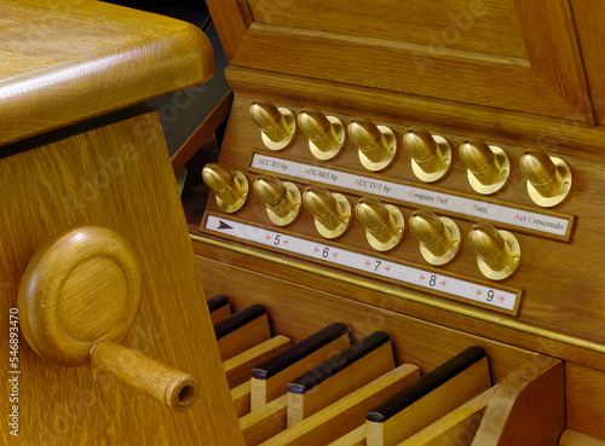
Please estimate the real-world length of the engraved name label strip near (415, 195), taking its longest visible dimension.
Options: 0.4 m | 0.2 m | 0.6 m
0.4 m
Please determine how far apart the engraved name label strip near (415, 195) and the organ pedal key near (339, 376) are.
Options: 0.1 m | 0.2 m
0.2 m
